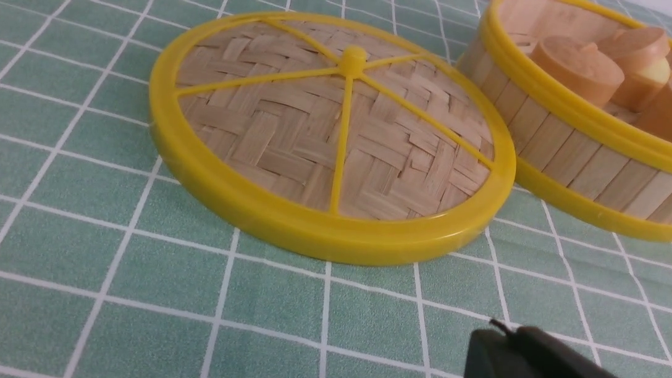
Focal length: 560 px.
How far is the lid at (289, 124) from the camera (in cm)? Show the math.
Actual size ≈ 20.3 cm
Endpoints: (152, 79), (505, 196)
Apparent size = √((505 - 152)² + (196 - 79)²) = 372 px
Depth = focal length × actual size / apparent size = 560 × 20.3 / 372 = 30.6 cm
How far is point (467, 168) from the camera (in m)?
0.305
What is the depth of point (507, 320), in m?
0.277
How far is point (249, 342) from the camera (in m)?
0.227
